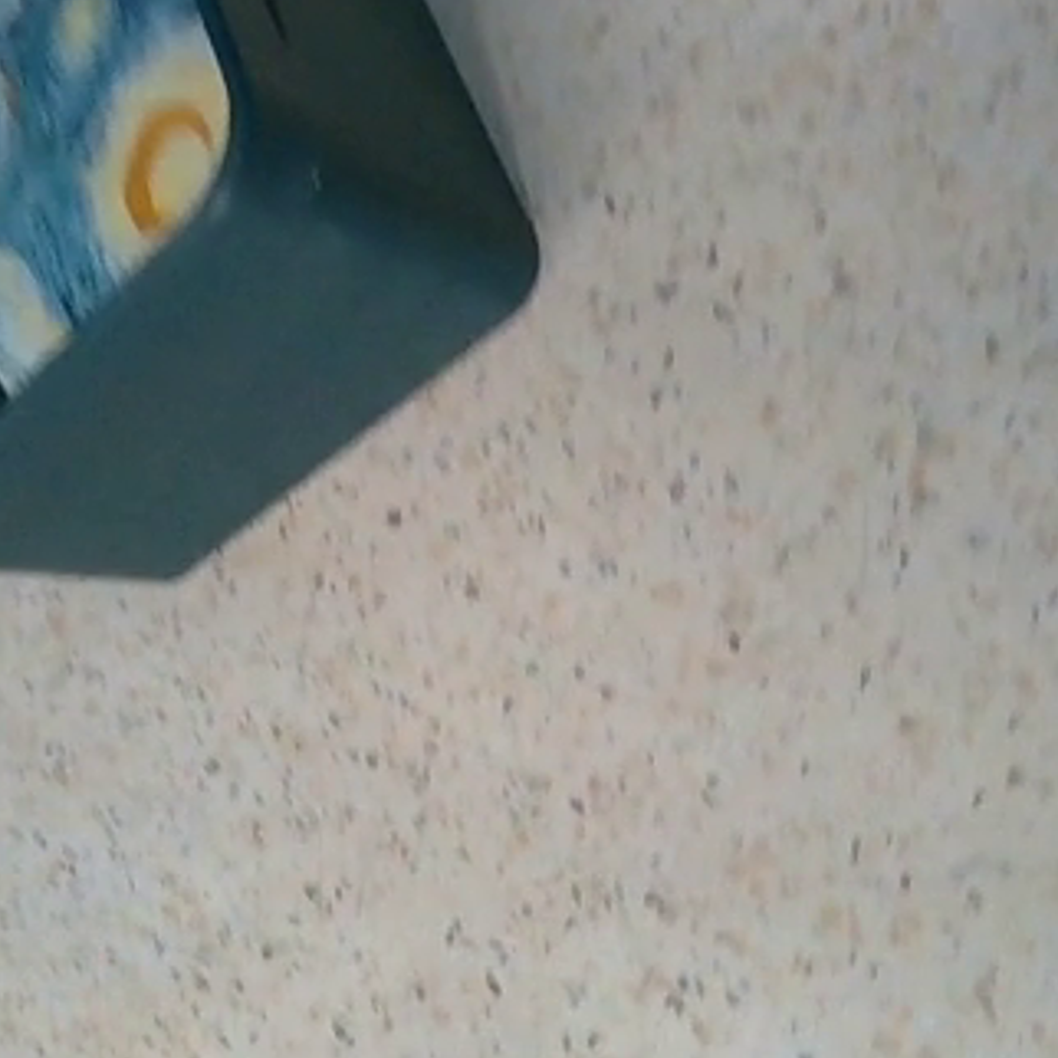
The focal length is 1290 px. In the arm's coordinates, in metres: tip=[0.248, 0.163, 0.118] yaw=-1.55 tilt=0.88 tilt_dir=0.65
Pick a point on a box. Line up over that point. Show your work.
Box: at (136, 188)
Going straight down, the gripper lands at: (995, 816)
Gap right in the image ≈ -0.094 m
Gap up in the image ≈ 0.091 m
Image right, in the arm's axes = (cos(yaw), sin(yaw)) = (cos(-1.55), sin(-1.55)) = (0.021, -1.000)
Image up, in the arm's axes = (-sin(yaw), cos(yaw)) = (1.000, 0.021)
Move = gap right × image right + gap up × image up = -0.094 × (0.021, -1.000) + 0.091 × (1.000, 0.021) = (0.089, 0.096) m
New position = tip + move = (0.248, 0.163) + (0.089, 0.096) = (0.337, 0.259) m
Length of the move = √(0.089² + 0.096²) = 0.131 m
Lined up already (within 0.02 m)? 0.131 ≥ 0.02, so no
